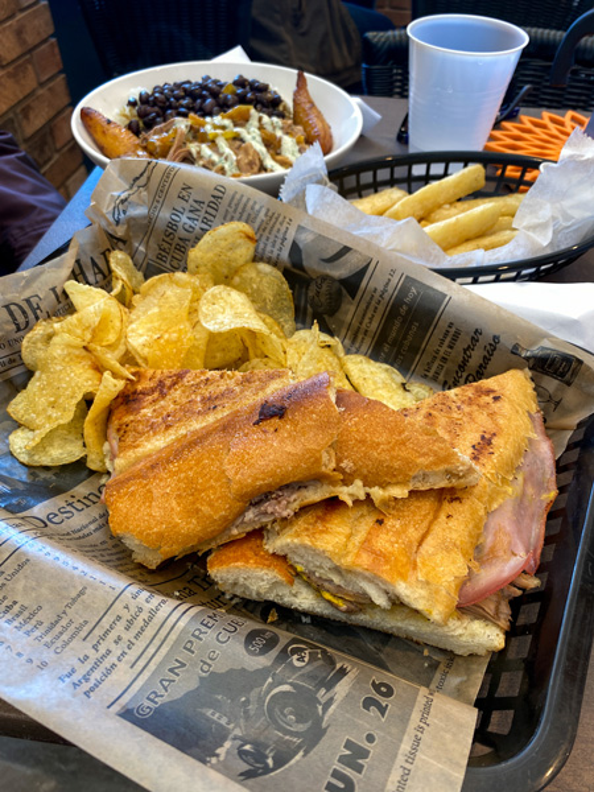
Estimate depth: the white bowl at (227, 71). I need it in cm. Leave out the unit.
68.6

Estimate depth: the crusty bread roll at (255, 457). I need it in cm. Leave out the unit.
33.1

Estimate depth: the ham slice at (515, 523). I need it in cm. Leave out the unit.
34.2

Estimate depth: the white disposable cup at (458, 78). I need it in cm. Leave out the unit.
50.1

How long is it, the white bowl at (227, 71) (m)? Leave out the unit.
0.229

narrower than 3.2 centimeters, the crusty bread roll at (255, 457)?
No

